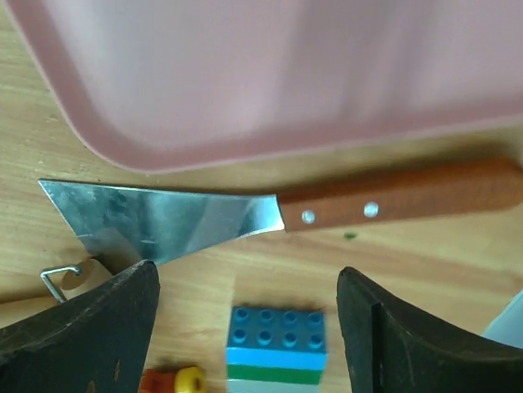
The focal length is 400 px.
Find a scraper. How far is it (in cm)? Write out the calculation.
Pixel: (136, 223)
Edge pixels: (70, 225), (516, 204)
Apparent size = sqrt((516 - 70)**2 + (225 - 204)**2) = 446 px
True size ~ 23.4 cm
Distance = focal length * true size / apparent size = 400 * 23.4 / 446 = 21.0 cm
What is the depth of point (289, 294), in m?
0.262
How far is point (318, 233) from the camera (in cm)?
22.6
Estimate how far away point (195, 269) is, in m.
0.252
